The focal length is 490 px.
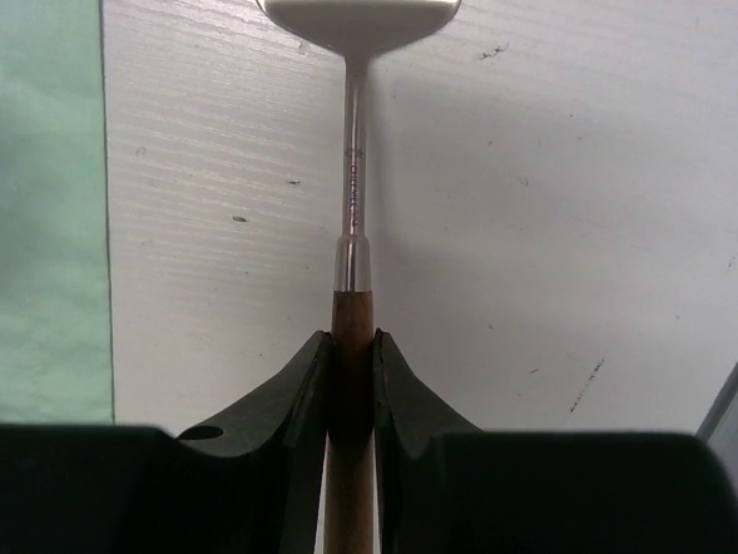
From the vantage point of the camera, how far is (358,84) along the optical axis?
0.14m

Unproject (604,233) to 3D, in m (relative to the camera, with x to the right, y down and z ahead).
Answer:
(0.079, -0.015, 0.164)

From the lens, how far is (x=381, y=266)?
16.8cm

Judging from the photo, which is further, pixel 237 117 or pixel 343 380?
pixel 237 117

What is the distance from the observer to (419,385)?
0.10 m

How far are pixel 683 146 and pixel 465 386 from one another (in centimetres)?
11.0

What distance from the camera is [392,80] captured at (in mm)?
145

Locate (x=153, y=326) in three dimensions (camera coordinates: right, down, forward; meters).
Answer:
(-0.077, 0.018, 0.176)

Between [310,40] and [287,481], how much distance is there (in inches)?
4.75

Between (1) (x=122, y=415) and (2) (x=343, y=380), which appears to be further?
(1) (x=122, y=415)

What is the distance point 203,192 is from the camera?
15.7cm

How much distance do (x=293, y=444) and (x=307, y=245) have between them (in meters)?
0.10

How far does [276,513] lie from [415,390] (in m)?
0.04

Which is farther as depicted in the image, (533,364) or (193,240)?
(533,364)

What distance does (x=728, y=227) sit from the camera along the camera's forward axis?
6.47 inches

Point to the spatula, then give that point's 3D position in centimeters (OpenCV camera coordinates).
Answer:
(351, 169), at (-0.5, -3.2, 14.7)

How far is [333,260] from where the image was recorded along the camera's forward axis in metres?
0.17

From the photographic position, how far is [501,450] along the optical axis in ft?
0.11
